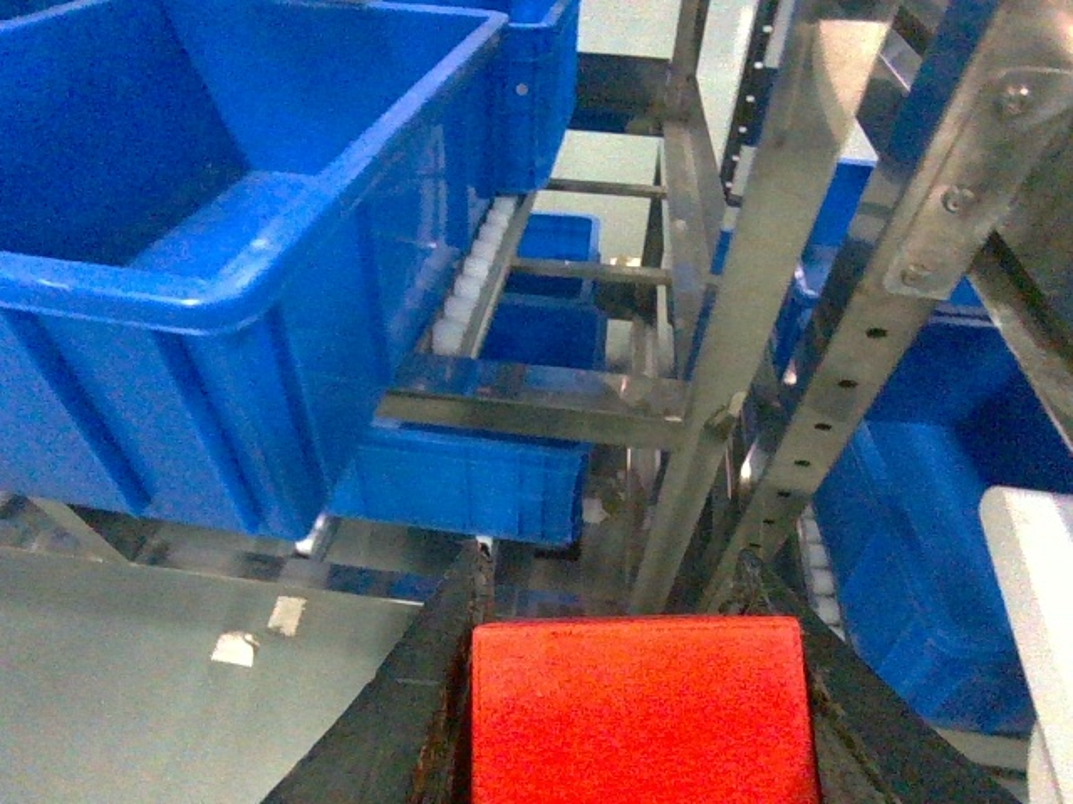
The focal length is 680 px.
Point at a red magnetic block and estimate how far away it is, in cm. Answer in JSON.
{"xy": [649, 711], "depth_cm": 6.8}
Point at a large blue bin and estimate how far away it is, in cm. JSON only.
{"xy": [247, 185], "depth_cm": 68.8}
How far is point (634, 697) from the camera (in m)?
0.068
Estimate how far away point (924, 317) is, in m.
0.409
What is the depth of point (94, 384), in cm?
29.1
